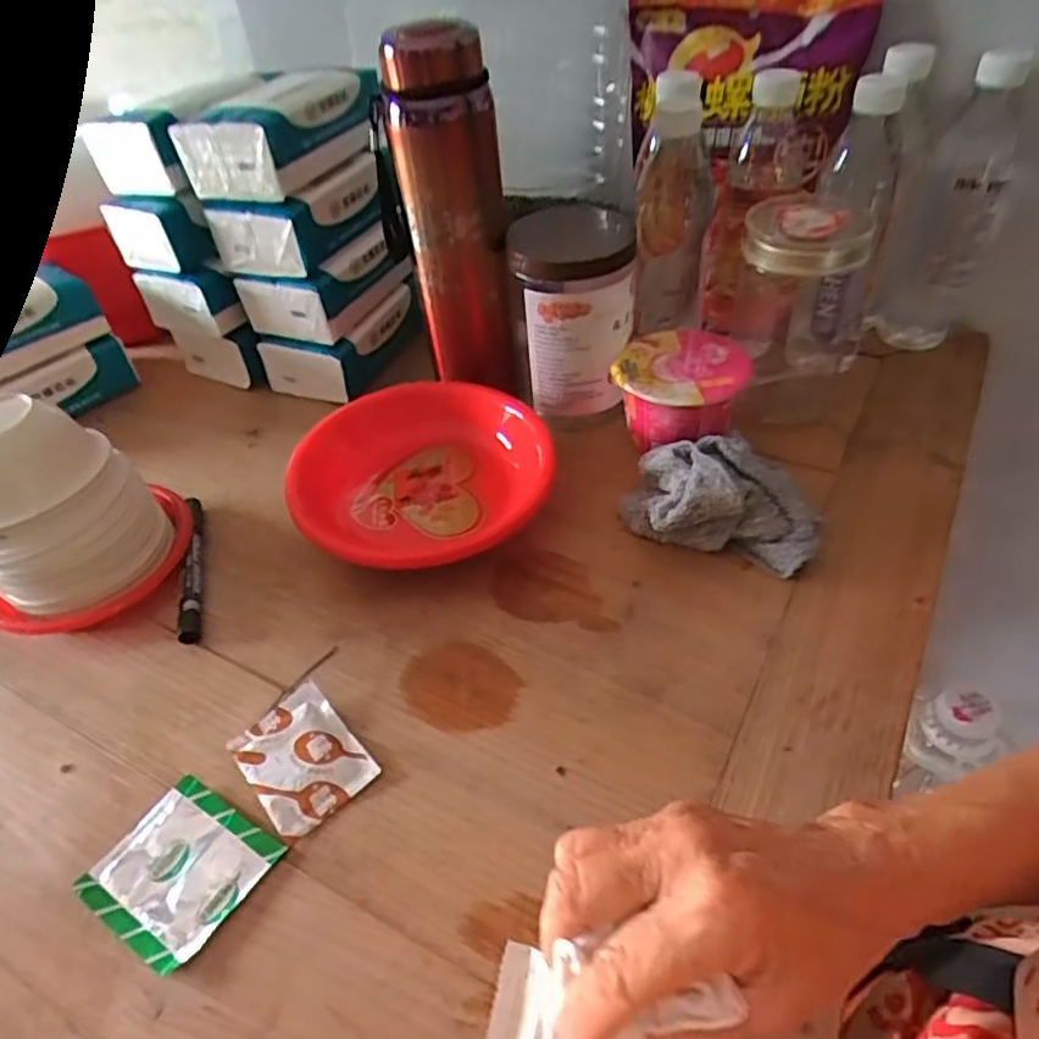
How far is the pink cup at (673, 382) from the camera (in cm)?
57.2
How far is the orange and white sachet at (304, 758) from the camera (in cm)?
41.6
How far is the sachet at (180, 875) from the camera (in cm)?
37.9
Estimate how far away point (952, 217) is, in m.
0.555
